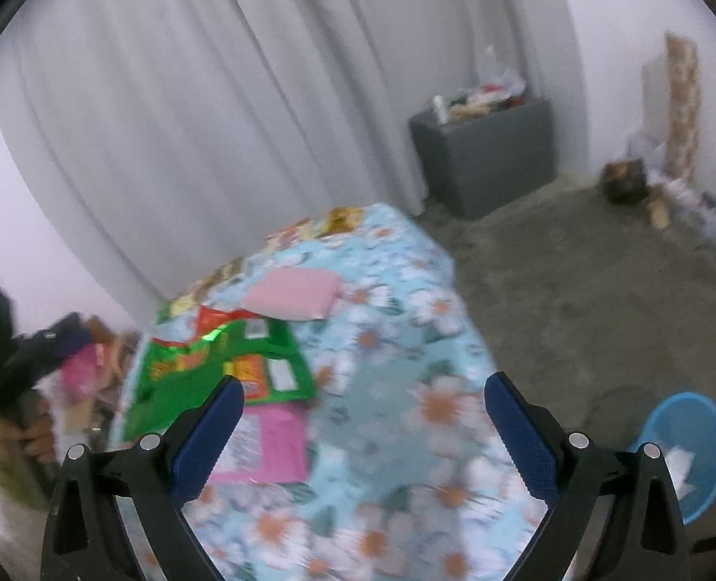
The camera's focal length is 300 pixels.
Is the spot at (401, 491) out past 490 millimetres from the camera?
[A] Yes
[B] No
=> B
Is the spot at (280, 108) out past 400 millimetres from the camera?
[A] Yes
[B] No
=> A
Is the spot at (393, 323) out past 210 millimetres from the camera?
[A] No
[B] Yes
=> B
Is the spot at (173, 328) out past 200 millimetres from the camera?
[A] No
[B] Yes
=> B
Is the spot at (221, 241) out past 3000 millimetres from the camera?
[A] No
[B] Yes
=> A
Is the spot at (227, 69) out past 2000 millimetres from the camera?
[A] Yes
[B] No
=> B
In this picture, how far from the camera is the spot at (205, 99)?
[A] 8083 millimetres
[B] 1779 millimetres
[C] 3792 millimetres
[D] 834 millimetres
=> D
